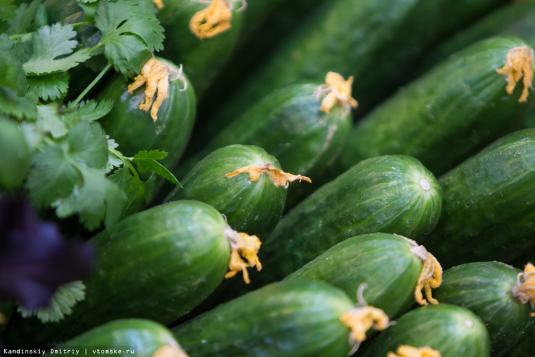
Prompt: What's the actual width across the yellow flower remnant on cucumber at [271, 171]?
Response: 9 mm.

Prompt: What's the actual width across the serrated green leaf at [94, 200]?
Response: 25 mm.

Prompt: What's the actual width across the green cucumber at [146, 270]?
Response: 40 mm.

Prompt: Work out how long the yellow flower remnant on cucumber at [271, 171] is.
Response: 35 mm.

